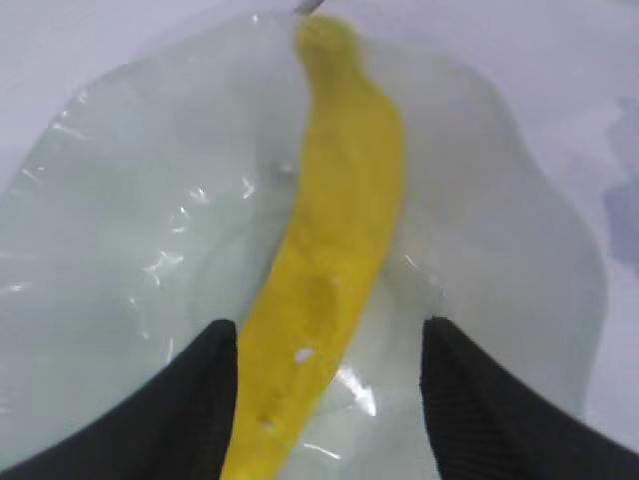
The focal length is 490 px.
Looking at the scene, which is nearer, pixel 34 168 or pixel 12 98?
pixel 34 168

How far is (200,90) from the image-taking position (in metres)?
0.20

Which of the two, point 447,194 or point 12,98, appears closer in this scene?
point 447,194

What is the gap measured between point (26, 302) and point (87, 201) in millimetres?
44

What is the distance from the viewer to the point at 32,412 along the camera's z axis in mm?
188

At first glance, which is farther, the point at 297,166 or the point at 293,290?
the point at 297,166

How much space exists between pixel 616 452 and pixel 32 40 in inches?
11.35

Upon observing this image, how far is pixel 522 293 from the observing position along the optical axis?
20.3 centimetres

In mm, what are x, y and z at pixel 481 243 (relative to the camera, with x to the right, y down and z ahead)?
(68, 8, 207)

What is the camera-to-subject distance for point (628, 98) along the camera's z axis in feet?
0.67

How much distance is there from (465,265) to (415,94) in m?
0.08

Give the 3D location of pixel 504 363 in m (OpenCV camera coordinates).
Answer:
(0.075, 0.057, 0.202)

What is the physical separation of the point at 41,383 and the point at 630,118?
0.843ft

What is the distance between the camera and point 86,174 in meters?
0.20

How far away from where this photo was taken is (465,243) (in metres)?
0.21

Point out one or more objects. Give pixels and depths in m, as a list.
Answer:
- fruit [334,260]: 0.175 m

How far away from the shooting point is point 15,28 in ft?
0.83

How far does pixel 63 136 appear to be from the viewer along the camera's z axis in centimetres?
19.1
